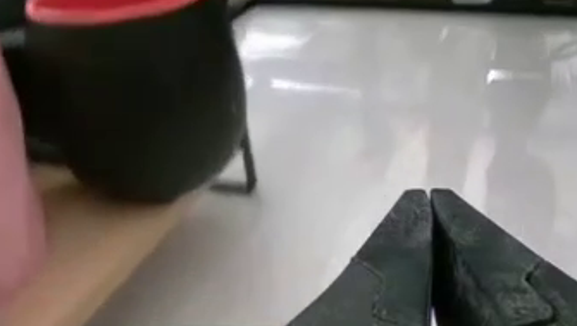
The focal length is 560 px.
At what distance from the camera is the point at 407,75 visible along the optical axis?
532 millimetres

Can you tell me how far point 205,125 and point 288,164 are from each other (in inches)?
5.48

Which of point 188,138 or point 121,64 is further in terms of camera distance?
point 188,138

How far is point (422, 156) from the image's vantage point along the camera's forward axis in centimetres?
40.3

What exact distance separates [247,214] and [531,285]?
1.024 ft

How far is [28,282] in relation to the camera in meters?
0.271

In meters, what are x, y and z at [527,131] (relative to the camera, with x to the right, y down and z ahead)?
(0.186, -0.024, 0.412)

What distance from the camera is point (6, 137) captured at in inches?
9.57

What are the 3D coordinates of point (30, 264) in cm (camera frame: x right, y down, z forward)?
(-11.3, 4.4, 27.0)

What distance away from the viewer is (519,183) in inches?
14.01

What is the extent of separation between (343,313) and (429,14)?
679 mm

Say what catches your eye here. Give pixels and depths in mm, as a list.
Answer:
- low wooden shelf (80, 275): 271 mm

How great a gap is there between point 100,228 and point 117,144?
50 millimetres

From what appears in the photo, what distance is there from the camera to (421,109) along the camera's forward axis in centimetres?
46.7

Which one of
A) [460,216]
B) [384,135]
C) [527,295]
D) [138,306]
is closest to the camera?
[527,295]

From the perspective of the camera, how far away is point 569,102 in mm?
444

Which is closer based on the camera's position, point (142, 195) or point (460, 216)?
point (460, 216)

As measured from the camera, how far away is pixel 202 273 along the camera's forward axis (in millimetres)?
327
